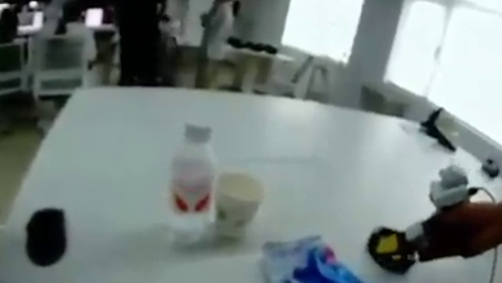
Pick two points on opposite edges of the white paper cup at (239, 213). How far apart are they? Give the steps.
Real size ≈ 9.4 cm
Opposite edges: (239, 174), (239, 236)
Size in the image = 236 - 174 = 62 px
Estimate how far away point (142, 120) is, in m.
0.734
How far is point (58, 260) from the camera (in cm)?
30.7
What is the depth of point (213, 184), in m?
0.357
